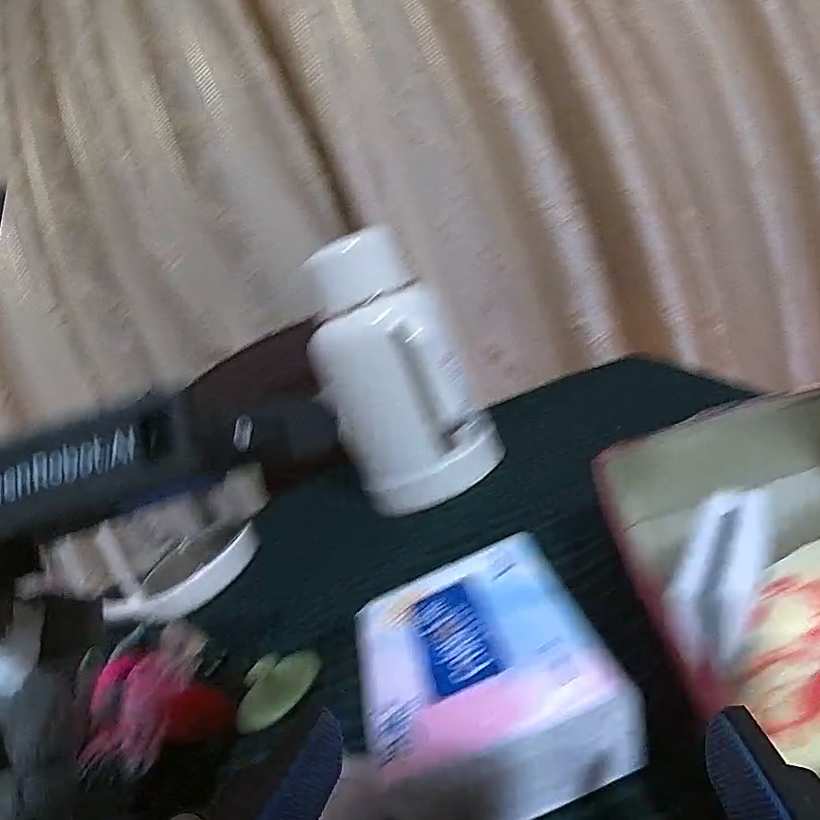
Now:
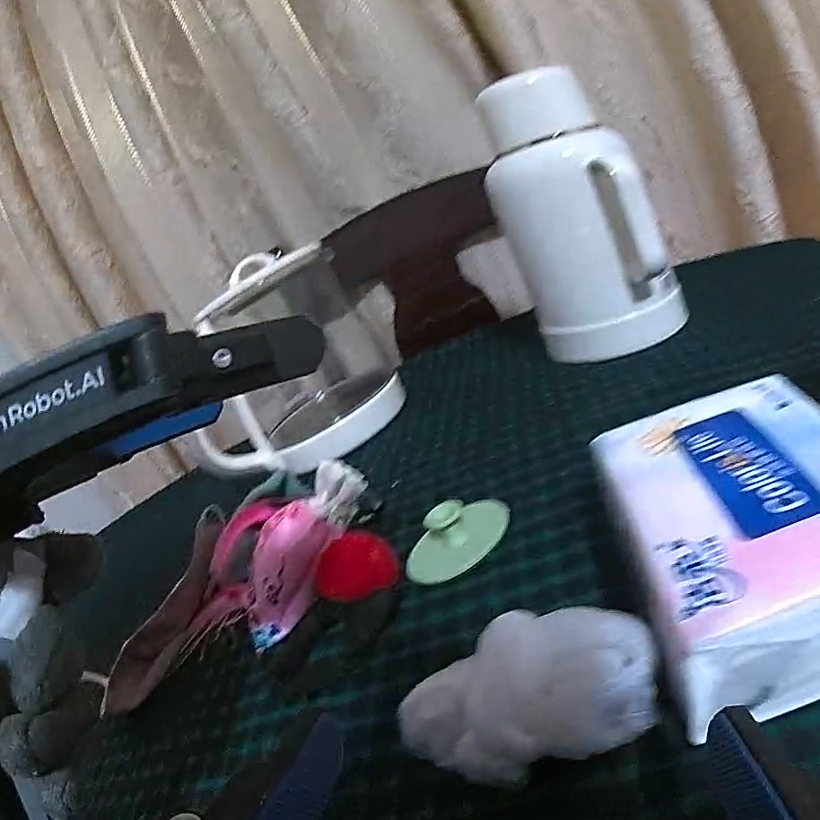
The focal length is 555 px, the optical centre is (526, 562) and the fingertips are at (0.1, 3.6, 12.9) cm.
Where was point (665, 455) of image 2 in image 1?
[399, 627]
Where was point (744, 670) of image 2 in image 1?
[435, 808]
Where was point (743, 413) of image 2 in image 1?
[468, 582]
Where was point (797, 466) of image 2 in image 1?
[491, 632]
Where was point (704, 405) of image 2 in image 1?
[447, 572]
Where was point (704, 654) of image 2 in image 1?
[398, 796]
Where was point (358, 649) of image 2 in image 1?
[196, 785]
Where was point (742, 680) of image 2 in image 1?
[438, 815]
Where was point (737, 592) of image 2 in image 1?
[417, 746]
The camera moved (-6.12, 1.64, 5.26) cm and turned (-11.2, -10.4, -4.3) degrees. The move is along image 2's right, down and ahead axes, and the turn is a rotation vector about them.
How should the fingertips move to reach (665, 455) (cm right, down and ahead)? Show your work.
Same point in image 1: (399, 627)
Lens distortion: small
Without the rotation = (399, 627) rotated by (11.2, 10.4, 4.3) degrees = (502, 512)
Disparity in x = 502 − 665 = -163 px
Pixels from centre = 502 − 526 = -24 px
Depth = (focal length × move right − pixels from centre × move ahead) / disparity = (555 × (-6.12) − (-24) × 5.26) / (-163) = (-3396.6 − (-126.24)) / (-163) = -3270.36 / (-163) = 20.1 cm
Right of the camera ≈ 5.2 cm
Down from the camera ≈ -4.0 cm
Offset = (right, down, depth) − fingertips = (5.2, -4.0, 20.1) − (0.1, 3.6, 12.9) = (5.1, -7.6, 7.2) cm
Between the fingers? no
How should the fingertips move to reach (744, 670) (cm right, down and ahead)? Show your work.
Same point in image 1: (435, 808)
Lens distortion: too large to triangulate
Depth by eye ≈ 13.8 cm
Right of the camera ≈ 5.8 cm
Down from the camera ≈ 2.9 cm
Offset = (right, down, depth) − fingertips = (5.8, 2.9, 13.8) − (0.1, 3.6, 12.9) = (5.7, -0.7, 0.9) cm
Between the fingers? no
